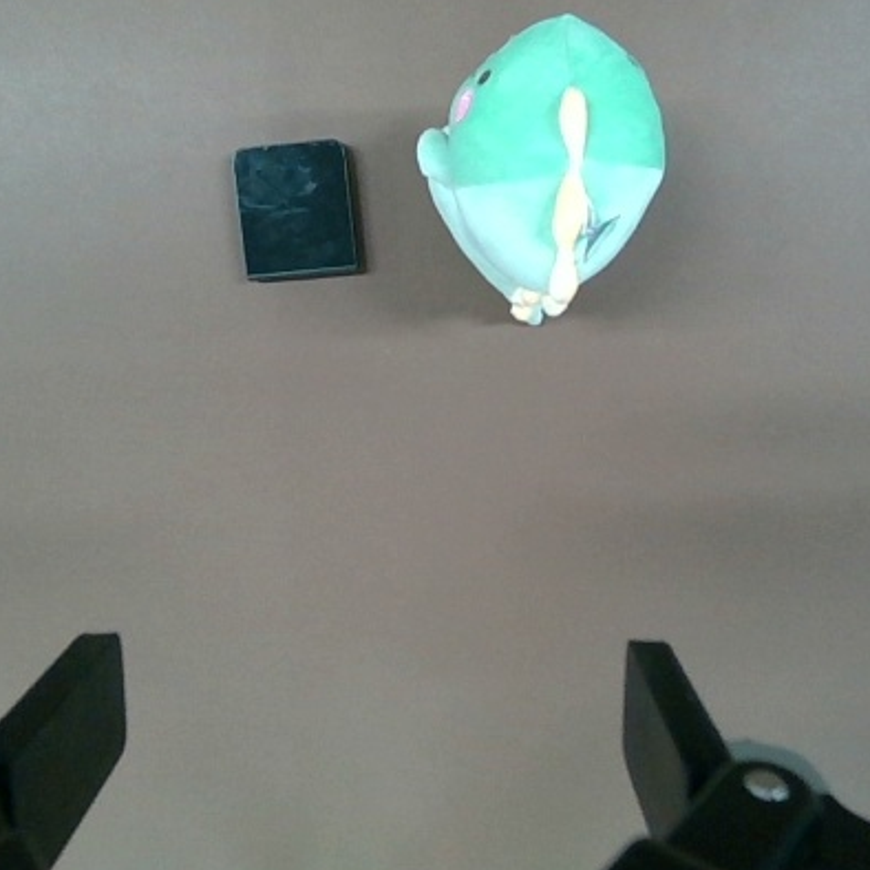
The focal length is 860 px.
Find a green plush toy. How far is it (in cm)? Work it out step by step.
Pixel: (544, 168)
Opposite edges: (463, 85), (629, 238)
Size in pixels = sqrt((629 - 463)^2 + (238 - 85)^2) = 226 px
Physical size ≈ 10.6 cm
Depth = focal length * physical size / size in pixels = 860 * 10.6 / 226 = 40.3 cm
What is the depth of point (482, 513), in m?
0.587
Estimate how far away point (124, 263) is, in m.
0.561
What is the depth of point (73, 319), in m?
0.567
